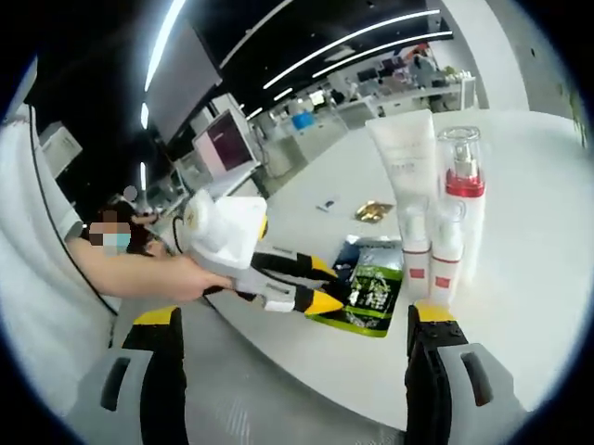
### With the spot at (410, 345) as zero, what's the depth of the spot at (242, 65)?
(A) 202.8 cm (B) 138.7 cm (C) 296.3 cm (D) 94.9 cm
C

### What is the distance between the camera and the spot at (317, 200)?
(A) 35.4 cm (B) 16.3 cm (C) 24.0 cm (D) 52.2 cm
D

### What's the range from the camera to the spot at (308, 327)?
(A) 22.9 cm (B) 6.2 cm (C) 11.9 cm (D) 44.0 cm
A

